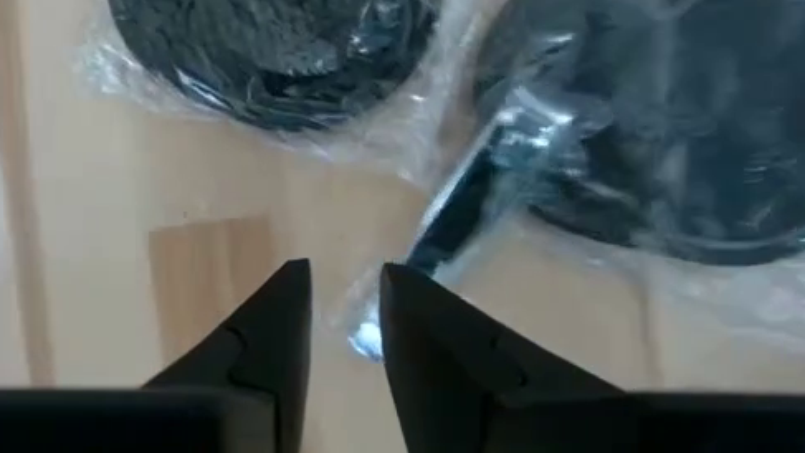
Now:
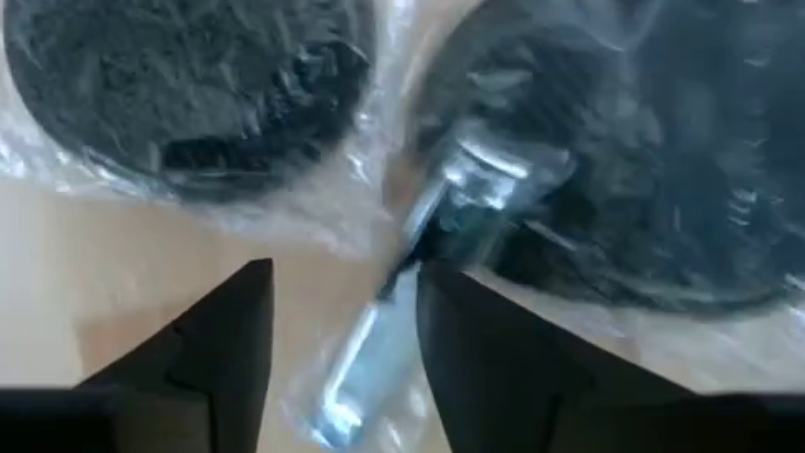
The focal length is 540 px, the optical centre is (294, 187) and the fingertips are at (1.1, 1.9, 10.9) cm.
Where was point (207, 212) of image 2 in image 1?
[281, 137]
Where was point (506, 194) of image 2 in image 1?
[549, 137]
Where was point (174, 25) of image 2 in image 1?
out of view
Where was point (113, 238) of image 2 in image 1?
[191, 157]
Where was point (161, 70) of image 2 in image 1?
[247, 9]
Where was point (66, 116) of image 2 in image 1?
[156, 46]
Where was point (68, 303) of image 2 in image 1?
[146, 219]
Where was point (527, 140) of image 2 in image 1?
[572, 92]
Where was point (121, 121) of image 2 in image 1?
[207, 52]
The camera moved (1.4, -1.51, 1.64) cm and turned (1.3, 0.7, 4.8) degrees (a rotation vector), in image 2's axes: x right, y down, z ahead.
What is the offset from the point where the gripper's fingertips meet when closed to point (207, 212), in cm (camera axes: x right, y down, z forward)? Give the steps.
Same point in image 1: (281, 137)
Lens distortion: small
With the camera's turn undone = (281, 137) rotated by (-1.3, -0.7, -4.8) degrees = (271, 151)
Disparity in x = 271 − 207 = 64 px
Pixels from centre = 271 − 294 = -23 px
Depth = (focal length × move right − pixels from centre × move ahead) / disparity = (540 × 1.4 − (-23) × 1.64) / 64 = (756 − (-37.72)) / 64 = 793.72 / 64 = 12.4 cm
Right of the camera = (x − centre x) × depth / focal length = (207 − 294) × 12.4 / 540 = -2.0 cm
Down from the camera = (y − centre y) × depth / focal length = (212 − 187) × 12.4 / 540 = 0.6 cm
From the fingertips = (right, down, depth) − fingertips = (-2.0, 0.6, 12.4) − (1.1, 1.9, 10.9) = (-3.1, -1.3, 1.5) cm
Between the fingers? no
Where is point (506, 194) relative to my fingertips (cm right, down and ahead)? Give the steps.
Same point in image 1: (549, 137)
Lens distortion: small
With the camera's turn undone = (549, 137) rotated by (-1.3, -0.7, -4.8) degrees = (536, 129)
Disparity in y = 129 − 194 = -65 px
Pixels from centre = 129 − 187 = -58 px
Depth = (focal length × move down − pixels from centre × move ahead) / disparity = (540 × (-1.51) − (-58) × 1.64) / (-65) = (-815.4 − (-95.12)) / (-65) = -720.28 / (-65) = 11.1 cm
Right of the camera = (x − centre x) × depth / focal length = (506 − 294) × 11.1 / 540 = 4.4 cm
Down from the camera = (y − centre y) × depth / focal length = (194 − 187) × 11.1 / 540 = 0.1 cm
From the fingertips = (right, down, depth) − fingertips = (4.4, 0.1, 11.1) − (1.1, 1.9, 10.9) = (3.3, -1.8, 0.2) cm
Between the fingers? maybe
